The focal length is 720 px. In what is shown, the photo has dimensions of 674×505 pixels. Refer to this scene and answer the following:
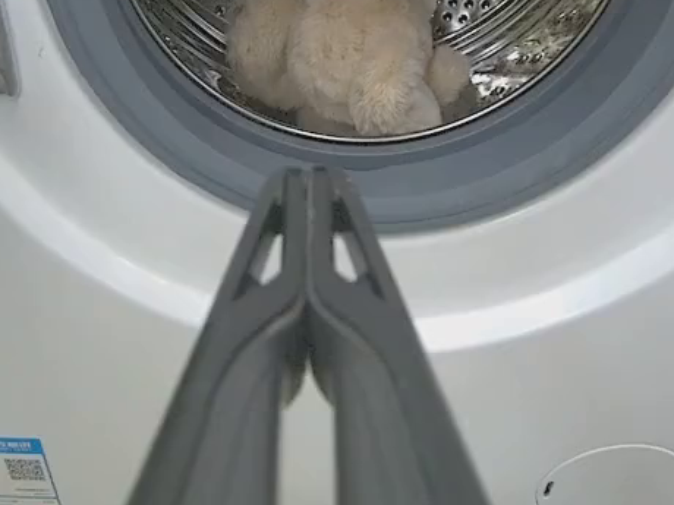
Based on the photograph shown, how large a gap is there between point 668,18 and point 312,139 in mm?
232

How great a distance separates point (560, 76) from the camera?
435mm

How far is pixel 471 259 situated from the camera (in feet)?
1.47

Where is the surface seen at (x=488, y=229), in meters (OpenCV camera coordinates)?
(0.090, -0.014, 0.434)

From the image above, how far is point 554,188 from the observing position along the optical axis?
41.8cm

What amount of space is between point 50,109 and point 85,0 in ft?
0.23

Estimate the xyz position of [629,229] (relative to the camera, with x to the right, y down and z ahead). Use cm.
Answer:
(17.5, -1.4, 43.6)

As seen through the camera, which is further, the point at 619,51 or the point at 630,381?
the point at 630,381

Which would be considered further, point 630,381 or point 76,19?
point 630,381

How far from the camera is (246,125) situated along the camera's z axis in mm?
467

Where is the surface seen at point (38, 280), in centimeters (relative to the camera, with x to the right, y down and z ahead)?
(-17.7, 1.7, 42.8)

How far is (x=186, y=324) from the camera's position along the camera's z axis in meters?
0.45

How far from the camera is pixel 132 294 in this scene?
1.440 feet

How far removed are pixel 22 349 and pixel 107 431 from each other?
9.1cm

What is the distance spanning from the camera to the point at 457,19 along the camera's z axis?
72.1 cm

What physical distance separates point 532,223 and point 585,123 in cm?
7.1

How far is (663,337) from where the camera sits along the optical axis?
464mm

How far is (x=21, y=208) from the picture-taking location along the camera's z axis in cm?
40.2

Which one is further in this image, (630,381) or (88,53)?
(630,381)

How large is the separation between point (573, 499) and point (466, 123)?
0.31 metres
